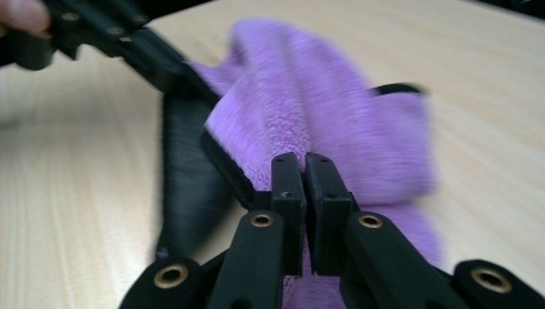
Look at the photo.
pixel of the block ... Not in frame.
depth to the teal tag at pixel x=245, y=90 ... Not in view.
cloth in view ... Yes.
